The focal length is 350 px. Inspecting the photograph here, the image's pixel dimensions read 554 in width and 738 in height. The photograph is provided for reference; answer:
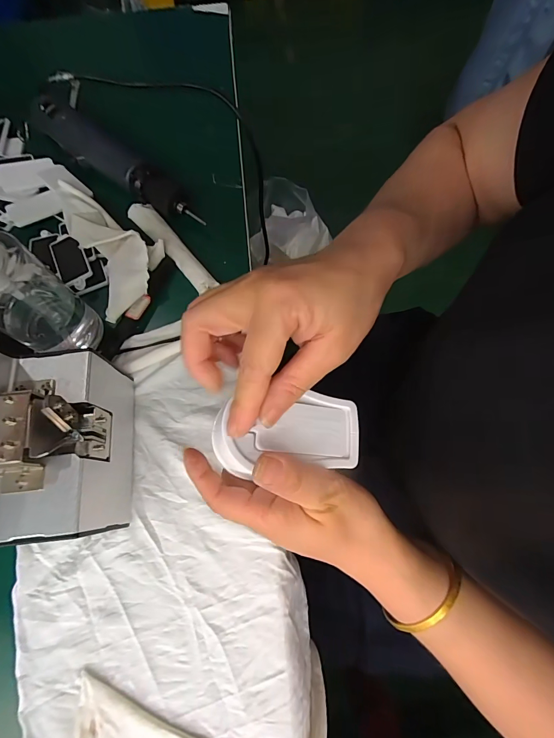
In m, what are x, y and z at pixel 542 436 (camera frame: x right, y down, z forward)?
(0.274, 0.070, 0.357)

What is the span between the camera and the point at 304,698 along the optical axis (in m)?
0.26

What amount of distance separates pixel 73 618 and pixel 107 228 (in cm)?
34.6

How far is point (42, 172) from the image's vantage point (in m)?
0.39

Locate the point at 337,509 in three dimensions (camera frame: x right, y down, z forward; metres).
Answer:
(0.037, 0.085, 0.208)

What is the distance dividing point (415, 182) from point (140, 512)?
0.35 meters

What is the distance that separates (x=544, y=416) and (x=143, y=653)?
1.384 feet

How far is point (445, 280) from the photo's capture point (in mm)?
355

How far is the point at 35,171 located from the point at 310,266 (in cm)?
38.6

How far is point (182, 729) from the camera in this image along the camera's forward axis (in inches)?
9.44

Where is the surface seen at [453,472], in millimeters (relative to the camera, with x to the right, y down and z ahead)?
(195, 115, 383)

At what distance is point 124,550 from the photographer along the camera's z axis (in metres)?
0.28

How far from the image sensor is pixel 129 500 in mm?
291

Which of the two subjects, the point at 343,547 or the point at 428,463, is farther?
the point at 428,463

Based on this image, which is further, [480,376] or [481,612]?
[480,376]

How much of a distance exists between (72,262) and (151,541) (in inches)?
11.03

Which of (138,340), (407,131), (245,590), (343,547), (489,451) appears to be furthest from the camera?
(407,131)

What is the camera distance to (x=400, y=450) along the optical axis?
406 millimetres

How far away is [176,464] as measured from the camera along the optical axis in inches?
11.88

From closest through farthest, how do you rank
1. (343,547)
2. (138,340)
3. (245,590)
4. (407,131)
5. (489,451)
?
(343,547), (245,590), (138,340), (489,451), (407,131)

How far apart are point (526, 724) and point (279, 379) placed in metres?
0.27

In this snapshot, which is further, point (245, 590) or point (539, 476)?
point (539, 476)

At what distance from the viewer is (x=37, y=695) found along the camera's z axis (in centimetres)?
24.8
